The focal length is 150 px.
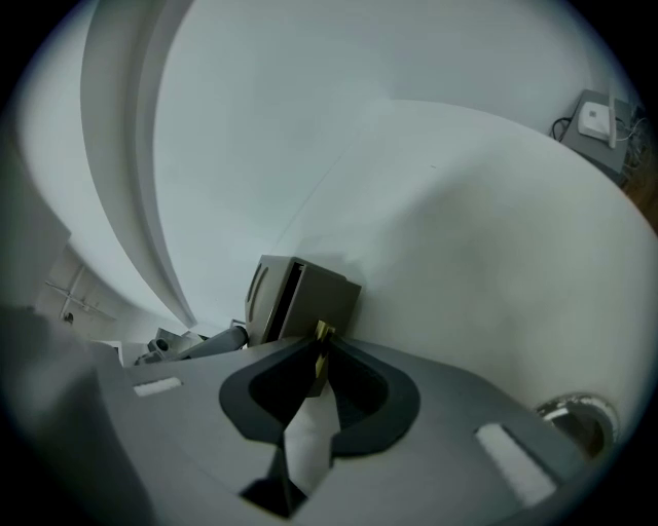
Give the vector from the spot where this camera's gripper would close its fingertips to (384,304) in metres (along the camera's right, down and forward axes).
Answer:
(0.054, -0.017, 0.016)

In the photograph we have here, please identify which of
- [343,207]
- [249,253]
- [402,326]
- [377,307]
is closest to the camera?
[402,326]

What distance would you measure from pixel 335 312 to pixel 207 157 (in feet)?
1.768

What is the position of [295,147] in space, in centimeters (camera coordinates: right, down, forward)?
(-8.1, -29.1, 34.1)

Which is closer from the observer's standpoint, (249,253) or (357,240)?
(357,240)

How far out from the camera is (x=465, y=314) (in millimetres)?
70

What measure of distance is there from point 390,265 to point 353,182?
18.0cm

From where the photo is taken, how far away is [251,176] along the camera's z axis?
398 mm

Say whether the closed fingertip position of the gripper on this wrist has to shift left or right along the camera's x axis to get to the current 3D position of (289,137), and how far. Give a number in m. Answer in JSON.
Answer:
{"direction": "left", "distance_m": 0.087}

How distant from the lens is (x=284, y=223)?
0.545 m

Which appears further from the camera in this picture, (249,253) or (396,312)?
(249,253)

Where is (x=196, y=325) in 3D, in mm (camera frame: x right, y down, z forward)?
(-2268, 1121, 2114)

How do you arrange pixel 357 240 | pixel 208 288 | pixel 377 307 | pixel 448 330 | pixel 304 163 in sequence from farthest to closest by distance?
1. pixel 208 288
2. pixel 304 163
3. pixel 357 240
4. pixel 377 307
5. pixel 448 330

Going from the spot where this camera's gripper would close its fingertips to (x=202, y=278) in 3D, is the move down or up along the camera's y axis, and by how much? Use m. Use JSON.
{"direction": "down", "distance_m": 0.074}

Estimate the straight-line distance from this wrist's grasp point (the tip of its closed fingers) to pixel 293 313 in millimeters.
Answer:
23

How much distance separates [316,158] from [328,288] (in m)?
0.383

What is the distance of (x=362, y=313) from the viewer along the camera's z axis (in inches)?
5.40

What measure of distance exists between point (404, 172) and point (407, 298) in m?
0.140

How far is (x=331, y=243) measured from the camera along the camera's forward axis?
23.1 cm

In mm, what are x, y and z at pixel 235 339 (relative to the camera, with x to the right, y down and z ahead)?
(-94, 81, 137)

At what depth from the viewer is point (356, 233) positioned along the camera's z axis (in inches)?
7.46

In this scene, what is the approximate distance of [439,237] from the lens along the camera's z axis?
0.329 feet

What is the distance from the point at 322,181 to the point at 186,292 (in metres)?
1.588

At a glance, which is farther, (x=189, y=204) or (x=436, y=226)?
(x=189, y=204)

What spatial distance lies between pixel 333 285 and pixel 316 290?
1.5cm

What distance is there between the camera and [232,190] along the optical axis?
1.410 feet

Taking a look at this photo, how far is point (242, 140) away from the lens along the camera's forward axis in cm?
31.3
